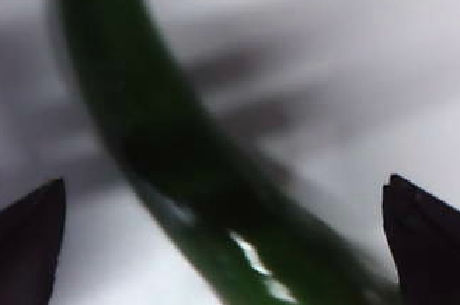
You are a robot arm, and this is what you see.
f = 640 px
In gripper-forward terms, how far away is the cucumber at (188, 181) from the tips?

approximately 0.6 cm

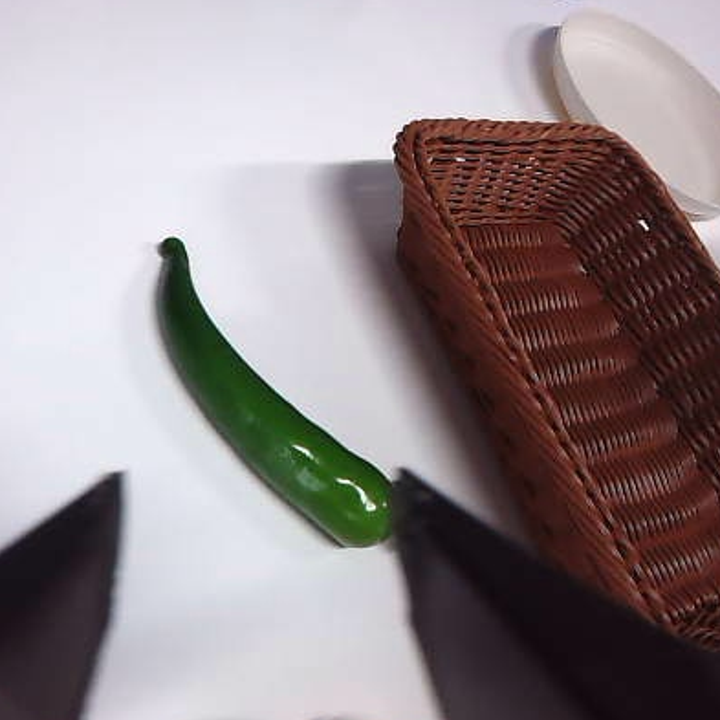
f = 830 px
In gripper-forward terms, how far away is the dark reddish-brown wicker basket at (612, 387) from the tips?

approximately 29.2 cm

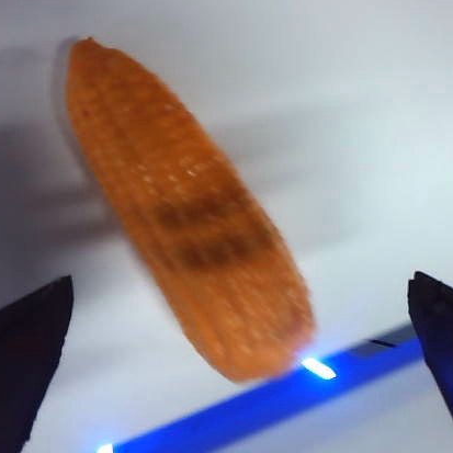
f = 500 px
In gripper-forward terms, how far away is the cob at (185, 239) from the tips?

approximately 2.8 cm

